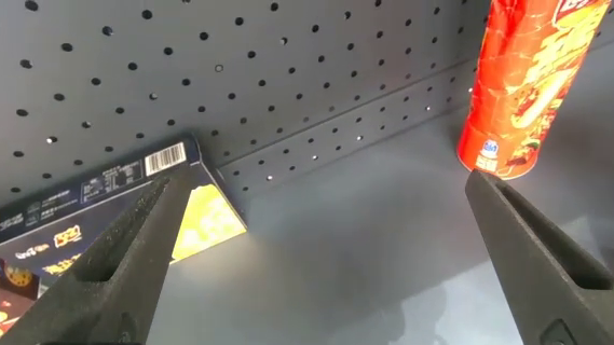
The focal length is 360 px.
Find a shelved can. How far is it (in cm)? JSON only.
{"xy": [540, 30], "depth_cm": 20.1}
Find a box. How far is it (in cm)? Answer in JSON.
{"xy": [45, 228], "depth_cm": 24.5}
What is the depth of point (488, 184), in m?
0.109
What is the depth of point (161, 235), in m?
0.100
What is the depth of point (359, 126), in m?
0.341
